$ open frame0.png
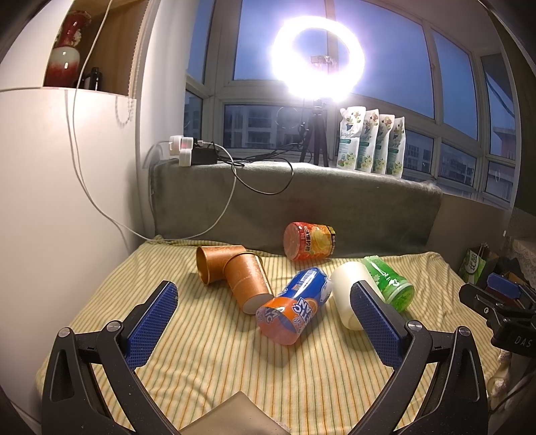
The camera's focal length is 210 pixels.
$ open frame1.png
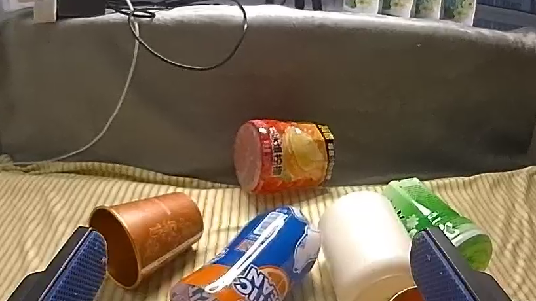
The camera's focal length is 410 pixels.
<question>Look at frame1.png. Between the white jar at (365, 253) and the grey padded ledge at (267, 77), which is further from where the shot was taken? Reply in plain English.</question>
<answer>The grey padded ledge is further.</answer>
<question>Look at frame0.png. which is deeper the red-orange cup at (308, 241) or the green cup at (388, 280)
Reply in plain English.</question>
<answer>I'd go with the red-orange cup.</answer>
